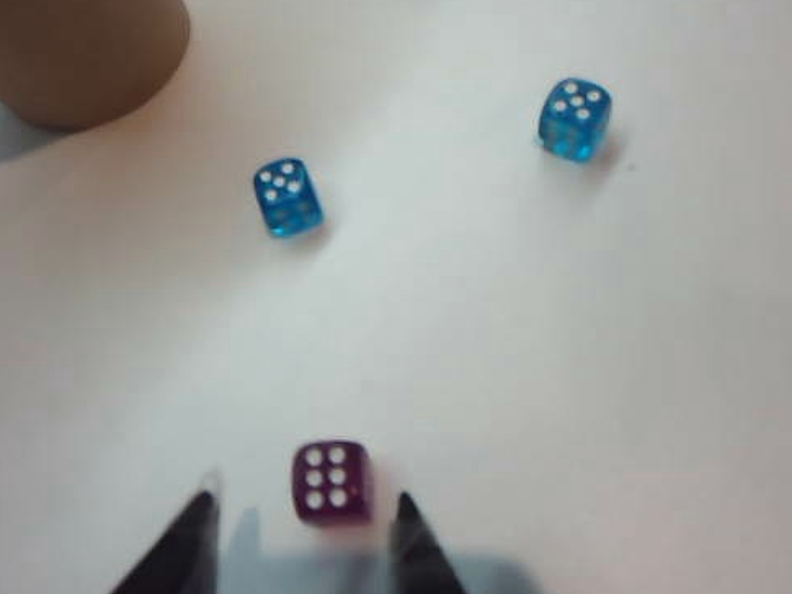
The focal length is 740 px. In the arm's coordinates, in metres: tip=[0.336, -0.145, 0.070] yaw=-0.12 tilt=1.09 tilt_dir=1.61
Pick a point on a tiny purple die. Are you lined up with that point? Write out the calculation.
Tiny purple die: at (330, 483)
Where the gripper would land if it went straight down: (377, 564)
Offset right in the picture ~ -0.005 m
Offset up in the picture ~ 0.010 m
Picture right, in the arm's axes = (cos(yaw), sin(yaw)) = (cos(-0.12), sin(-0.12)) = (0.993, -0.120)
Picture up, in the arm's axes = (-sin(yaw), cos(yaw)) = (0.120, 0.993)
Move = offset right * picture right + offset up * picture up = -0.005 * (0.993, -0.120) + 0.010 * (0.120, 0.993) = (-0.004, 0.011) m
New position = tip + move = (0.336, -0.145) + (-0.004, 0.011) = (0.332, -0.134) m
Distance to move = sqrt((-0.004)**2 + 0.011**2) = 0.012 m
Lined up (within 0.02 m)? 0.012 < 0.02, so yes
